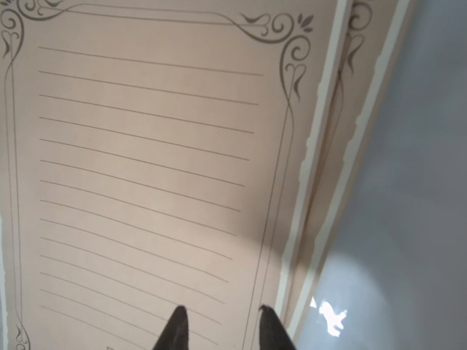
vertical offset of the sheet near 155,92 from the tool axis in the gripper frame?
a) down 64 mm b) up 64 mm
b
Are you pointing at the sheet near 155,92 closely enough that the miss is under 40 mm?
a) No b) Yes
a
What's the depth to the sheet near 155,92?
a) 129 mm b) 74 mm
a
